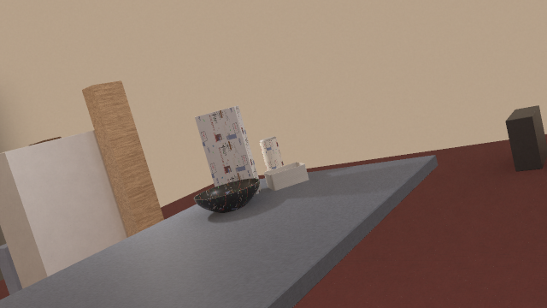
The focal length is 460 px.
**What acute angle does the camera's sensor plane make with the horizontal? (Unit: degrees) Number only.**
83

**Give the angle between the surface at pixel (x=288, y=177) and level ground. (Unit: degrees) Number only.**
90

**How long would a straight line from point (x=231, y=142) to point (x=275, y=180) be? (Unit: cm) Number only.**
16

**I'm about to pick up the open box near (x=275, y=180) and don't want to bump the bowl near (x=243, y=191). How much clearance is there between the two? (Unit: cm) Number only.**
5

